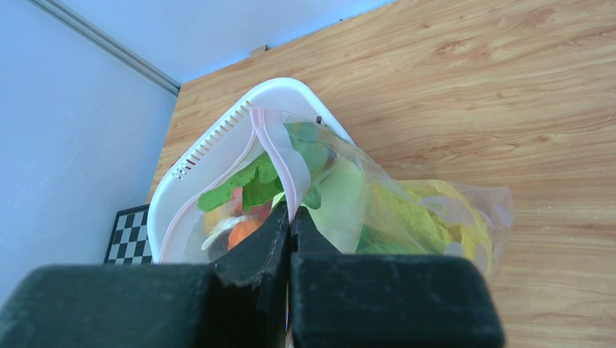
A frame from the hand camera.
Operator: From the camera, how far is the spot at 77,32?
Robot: As far as I can tell, the spot at 77,32 is 764 millimetres from the camera.
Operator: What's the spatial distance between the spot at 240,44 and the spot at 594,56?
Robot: Taking depth into account, the spot at 240,44 and the spot at 594,56 are 688 millimetres apart.
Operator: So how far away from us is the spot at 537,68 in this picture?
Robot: The camera sees the spot at 537,68 at a depth of 416 millimetres.
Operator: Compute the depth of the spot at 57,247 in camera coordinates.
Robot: The spot at 57,247 appears at a camera distance of 680 millimetres.
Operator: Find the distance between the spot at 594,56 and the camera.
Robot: The spot at 594,56 is at a depth of 386 millimetres.
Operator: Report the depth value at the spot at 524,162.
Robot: The camera sees the spot at 524,162 at a depth of 384 millimetres.
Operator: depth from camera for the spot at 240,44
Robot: Relative to the camera, the spot at 240,44 sits at a depth of 790 millimetres.
